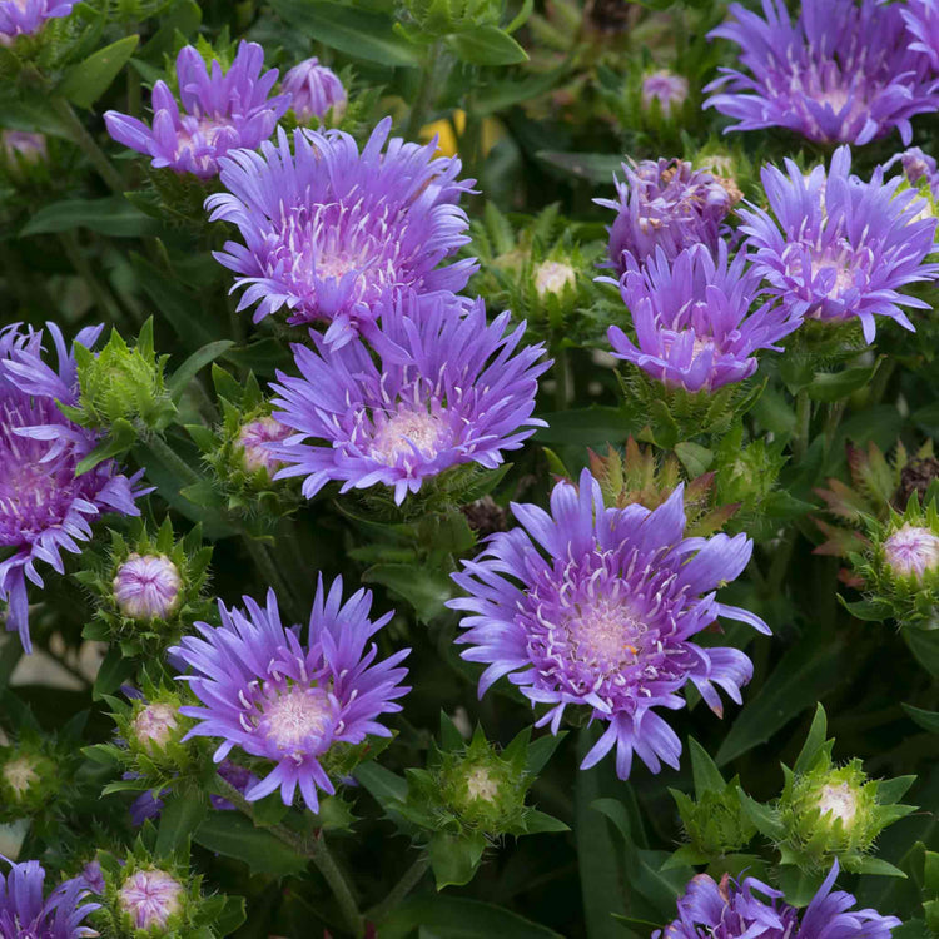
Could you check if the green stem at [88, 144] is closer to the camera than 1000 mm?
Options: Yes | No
Yes

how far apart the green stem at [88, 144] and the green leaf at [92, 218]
20 mm

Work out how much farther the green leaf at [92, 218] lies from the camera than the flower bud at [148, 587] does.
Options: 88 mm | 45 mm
88 mm

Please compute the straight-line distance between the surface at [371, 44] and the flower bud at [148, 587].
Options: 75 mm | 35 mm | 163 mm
163 mm

